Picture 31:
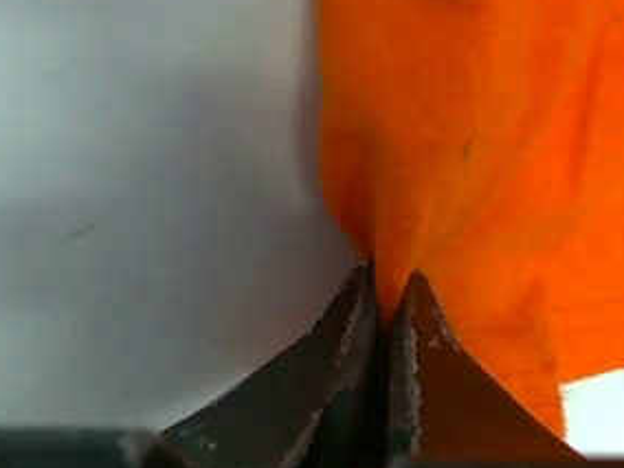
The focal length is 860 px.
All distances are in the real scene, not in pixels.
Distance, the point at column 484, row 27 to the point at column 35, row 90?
6.9 cm
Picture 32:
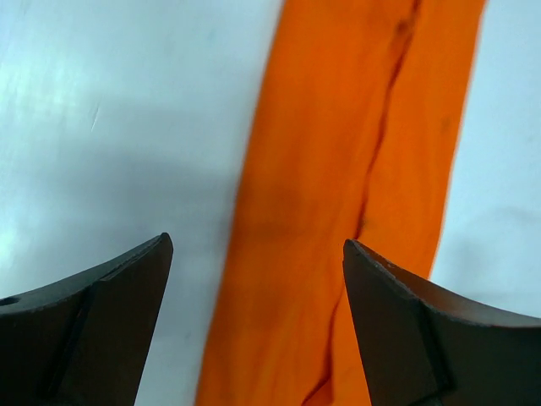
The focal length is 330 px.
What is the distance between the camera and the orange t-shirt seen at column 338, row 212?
25.9 cm
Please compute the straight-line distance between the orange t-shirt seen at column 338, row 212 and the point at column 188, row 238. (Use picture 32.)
11.7 cm
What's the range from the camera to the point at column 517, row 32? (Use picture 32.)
36.5 cm
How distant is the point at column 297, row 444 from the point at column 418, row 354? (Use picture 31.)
2.9 cm
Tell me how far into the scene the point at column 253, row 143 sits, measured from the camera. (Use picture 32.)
22.3 cm
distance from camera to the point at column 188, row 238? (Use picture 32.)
21.5 cm
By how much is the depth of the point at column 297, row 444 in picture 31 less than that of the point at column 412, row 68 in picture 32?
20.0 cm
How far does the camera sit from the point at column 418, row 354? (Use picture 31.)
10.2 cm
